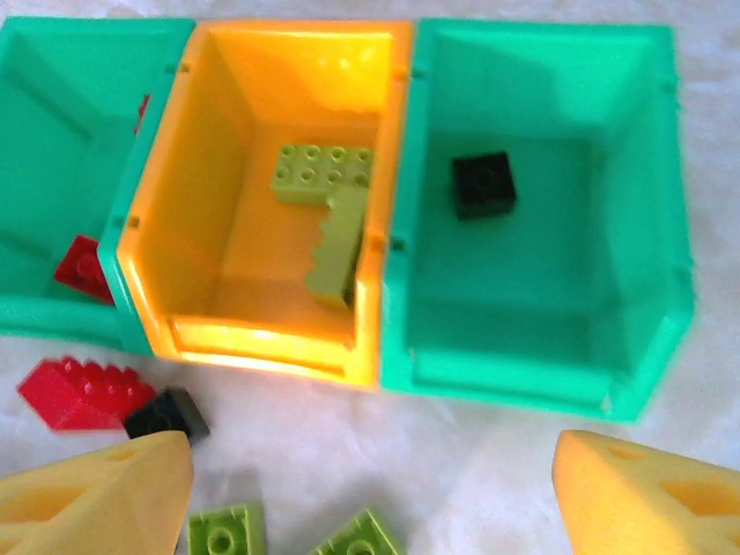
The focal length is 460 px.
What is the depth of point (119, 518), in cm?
6.9
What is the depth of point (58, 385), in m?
0.210
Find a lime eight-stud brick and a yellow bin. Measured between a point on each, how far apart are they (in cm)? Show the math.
Lime eight-stud brick: pixel (309, 170), depth ≈ 27.0 cm
Yellow bin: pixel (214, 254), depth ≈ 27.2 cm
Gap in the image plane ≈ 7.6 cm
Depth gap = 27.2 − 27.0 = 0.2 cm
Total distance = √(gap in the image plane² + depth gap²) = √(7.6² + 0.2²) = 7.6 cm
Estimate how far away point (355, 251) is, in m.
0.243
